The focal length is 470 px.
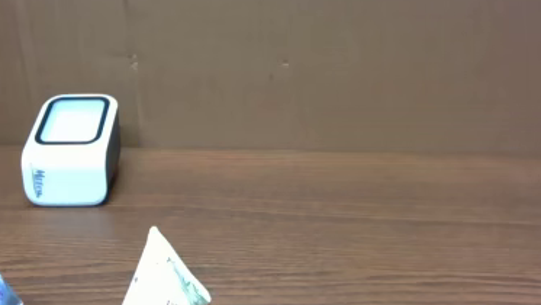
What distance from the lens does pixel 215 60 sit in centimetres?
59.6

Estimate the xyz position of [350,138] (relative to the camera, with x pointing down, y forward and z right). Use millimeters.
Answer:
(-18, 640, 104)

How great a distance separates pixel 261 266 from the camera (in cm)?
40.5

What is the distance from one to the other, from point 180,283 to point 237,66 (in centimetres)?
35.2

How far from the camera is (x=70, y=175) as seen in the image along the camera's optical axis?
47.1 centimetres

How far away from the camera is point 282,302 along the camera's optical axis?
1.194ft

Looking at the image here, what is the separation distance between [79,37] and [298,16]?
0.276 metres

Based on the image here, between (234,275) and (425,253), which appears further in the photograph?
(425,253)

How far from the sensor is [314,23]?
57.9 centimetres

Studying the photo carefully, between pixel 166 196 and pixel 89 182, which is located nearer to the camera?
pixel 89 182

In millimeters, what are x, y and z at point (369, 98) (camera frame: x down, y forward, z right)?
(-69, 617, 124)

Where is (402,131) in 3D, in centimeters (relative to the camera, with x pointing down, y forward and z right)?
(-2.7, 63.6, 17.1)

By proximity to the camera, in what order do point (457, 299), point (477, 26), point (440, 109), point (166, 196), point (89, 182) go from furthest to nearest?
point (440, 109) → point (477, 26) → point (166, 196) → point (89, 182) → point (457, 299)

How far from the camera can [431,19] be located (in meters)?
0.579

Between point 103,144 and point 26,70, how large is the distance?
0.214 metres

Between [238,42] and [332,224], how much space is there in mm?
258

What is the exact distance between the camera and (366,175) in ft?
1.887

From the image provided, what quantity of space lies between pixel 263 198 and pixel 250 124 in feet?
0.482

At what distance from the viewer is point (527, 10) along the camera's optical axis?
576 millimetres

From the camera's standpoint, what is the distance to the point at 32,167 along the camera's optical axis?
463 millimetres

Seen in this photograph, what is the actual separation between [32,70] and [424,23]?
0.498m

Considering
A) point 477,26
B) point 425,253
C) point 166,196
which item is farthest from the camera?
point 477,26
